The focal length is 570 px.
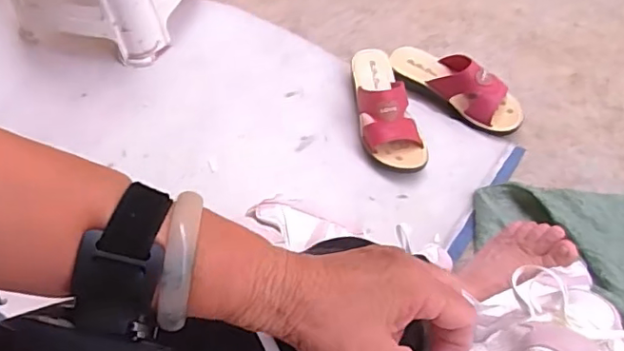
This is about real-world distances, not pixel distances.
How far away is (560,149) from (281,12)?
0.53 m

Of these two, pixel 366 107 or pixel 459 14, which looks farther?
pixel 459 14

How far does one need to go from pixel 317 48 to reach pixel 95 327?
0.77 m

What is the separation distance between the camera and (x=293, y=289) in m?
0.26

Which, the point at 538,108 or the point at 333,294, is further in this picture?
the point at 538,108

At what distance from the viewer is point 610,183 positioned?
0.85 metres

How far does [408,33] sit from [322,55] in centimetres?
16.3

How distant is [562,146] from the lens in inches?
34.97

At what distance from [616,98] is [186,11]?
75.7 centimetres

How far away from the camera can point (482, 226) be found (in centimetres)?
80.0

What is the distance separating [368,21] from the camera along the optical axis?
101.2 centimetres

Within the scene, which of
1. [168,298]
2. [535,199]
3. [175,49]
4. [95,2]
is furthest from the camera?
[175,49]

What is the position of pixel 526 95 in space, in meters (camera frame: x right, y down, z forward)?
(0.351, -0.131, 0.935)

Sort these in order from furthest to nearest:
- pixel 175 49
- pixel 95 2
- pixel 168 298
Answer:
1. pixel 175 49
2. pixel 95 2
3. pixel 168 298

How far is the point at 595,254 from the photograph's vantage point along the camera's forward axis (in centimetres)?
76.8

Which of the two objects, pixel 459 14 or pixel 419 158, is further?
pixel 459 14

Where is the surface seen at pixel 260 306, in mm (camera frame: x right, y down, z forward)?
(-24, 60, 259)

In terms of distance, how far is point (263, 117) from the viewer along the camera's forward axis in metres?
0.91

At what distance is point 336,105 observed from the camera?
909 millimetres

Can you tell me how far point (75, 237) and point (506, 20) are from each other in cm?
95.9

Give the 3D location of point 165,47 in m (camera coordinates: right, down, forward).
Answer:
(-0.256, -0.224, 0.982)

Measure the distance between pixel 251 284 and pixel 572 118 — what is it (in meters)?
0.81

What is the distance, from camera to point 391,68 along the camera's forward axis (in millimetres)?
919
